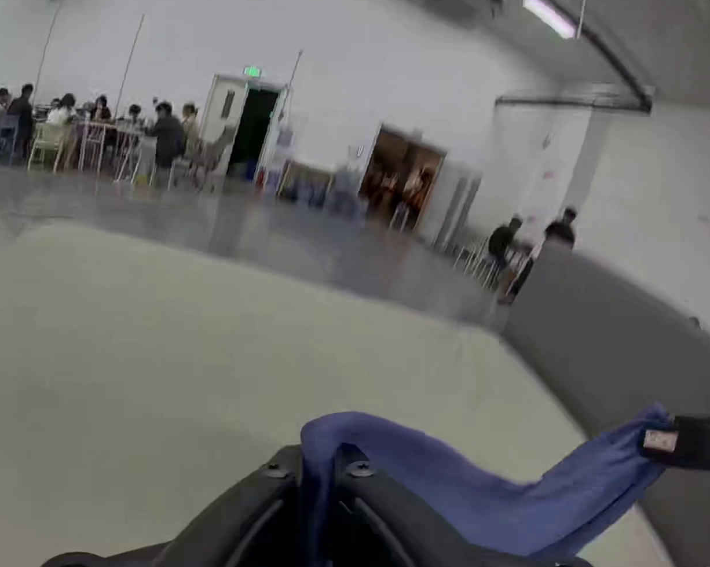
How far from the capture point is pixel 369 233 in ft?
19.034

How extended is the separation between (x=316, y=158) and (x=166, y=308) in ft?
20.748

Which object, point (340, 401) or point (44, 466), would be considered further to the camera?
point (340, 401)

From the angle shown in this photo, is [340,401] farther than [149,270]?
No

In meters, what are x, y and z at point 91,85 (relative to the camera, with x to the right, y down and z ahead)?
(-5.320, -4.336, 4.589)

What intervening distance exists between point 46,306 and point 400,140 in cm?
750.1

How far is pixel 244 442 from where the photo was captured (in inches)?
18.61

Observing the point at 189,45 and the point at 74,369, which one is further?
the point at 189,45

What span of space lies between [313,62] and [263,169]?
2.466 metres

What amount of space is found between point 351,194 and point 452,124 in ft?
9.860

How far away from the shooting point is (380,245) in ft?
17.354

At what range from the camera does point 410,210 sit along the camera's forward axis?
309.24 inches

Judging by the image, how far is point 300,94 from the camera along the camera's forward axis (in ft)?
19.301

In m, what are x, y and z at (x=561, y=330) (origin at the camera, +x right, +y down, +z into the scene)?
(0.788, 0.163, 1.100)

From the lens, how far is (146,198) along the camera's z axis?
333.5 centimetres

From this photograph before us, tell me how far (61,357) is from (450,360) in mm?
1052

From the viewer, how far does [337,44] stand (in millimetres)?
5583

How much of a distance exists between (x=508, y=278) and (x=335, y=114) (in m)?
4.527

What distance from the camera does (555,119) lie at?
6.947 m

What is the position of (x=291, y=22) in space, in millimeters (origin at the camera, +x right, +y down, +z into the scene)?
(-1074, -5240, 5198)

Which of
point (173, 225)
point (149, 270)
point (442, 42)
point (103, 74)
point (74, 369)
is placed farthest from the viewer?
point (442, 42)

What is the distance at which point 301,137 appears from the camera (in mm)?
6234

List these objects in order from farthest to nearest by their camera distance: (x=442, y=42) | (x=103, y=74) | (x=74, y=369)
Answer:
(x=442, y=42)
(x=103, y=74)
(x=74, y=369)
